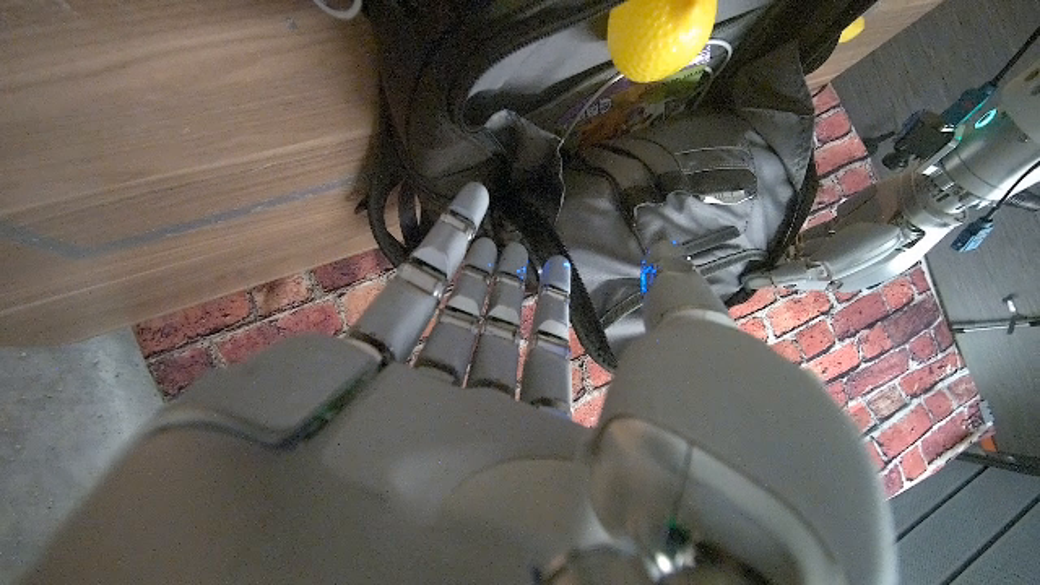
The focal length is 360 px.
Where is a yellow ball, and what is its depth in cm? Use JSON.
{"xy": [658, 30], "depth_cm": 20.0}
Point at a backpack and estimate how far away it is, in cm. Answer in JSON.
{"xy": [499, 83], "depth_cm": 25.9}
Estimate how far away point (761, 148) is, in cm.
32.9
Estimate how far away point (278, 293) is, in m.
0.630
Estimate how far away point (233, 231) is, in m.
0.424
